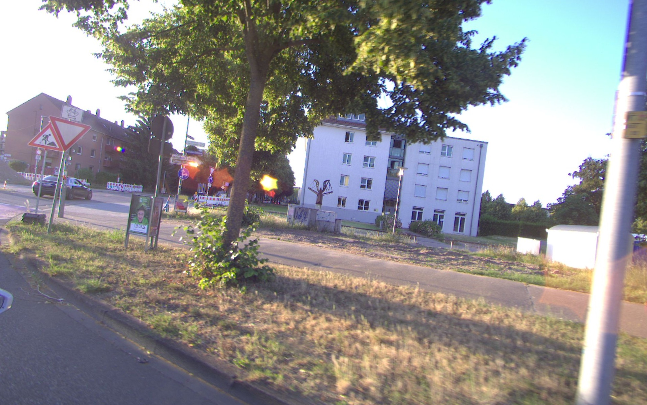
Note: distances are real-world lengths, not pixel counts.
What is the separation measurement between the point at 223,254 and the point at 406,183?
39.5 m

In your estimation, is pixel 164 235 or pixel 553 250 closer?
pixel 164 235

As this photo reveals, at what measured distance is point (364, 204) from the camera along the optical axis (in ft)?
141

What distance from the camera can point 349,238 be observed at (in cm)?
1804

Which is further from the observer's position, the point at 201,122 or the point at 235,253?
the point at 201,122

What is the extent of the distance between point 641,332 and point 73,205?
80.9 ft

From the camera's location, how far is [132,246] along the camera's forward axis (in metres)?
8.31

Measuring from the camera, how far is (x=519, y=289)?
8496 mm

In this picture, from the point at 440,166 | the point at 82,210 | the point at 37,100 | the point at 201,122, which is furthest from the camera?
the point at 37,100

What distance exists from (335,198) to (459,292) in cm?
3540

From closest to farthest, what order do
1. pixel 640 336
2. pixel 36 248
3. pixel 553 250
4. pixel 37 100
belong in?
pixel 640 336, pixel 36 248, pixel 553 250, pixel 37 100

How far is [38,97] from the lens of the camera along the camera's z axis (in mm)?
51438

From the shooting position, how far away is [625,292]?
2.54 meters

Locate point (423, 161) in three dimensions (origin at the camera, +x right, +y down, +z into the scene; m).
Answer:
(12.73, -6.29, 43.14)

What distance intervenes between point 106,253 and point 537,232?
5767cm

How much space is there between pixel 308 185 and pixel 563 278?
3290 centimetres

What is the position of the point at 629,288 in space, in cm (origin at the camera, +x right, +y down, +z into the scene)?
(223, 54, 244)

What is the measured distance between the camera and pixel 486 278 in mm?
9607

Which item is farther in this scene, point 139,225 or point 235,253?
point 139,225

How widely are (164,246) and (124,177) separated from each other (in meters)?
62.8

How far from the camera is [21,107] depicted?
2024 inches

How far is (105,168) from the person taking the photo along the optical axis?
62.0 m

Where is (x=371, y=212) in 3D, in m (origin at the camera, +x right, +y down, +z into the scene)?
(5.96, 0.15, 42.89)
